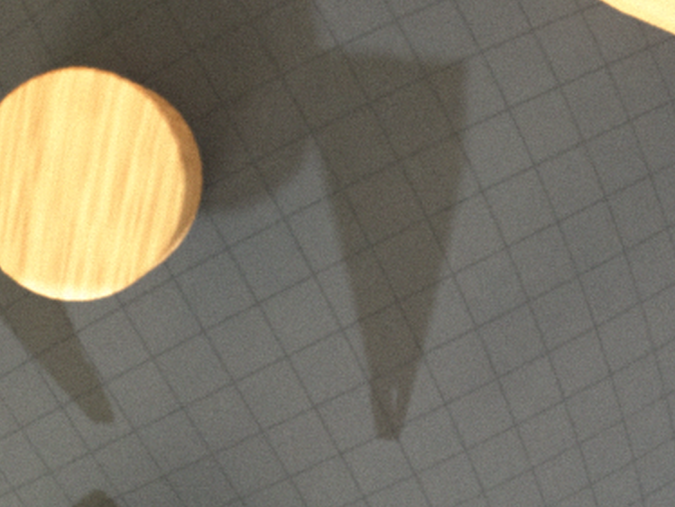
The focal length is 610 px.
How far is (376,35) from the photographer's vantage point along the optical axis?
14.3 centimetres

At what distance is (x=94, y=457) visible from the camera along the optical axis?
0.507 feet

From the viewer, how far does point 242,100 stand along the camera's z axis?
5.66 inches

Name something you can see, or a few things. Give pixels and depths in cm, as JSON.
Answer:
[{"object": "cylinder", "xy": [83, 183], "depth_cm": 12.1}]

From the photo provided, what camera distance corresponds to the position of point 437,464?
16.1cm

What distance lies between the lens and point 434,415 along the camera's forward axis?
0.159m

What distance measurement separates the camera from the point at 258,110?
0.144 metres

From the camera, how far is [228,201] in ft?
0.483
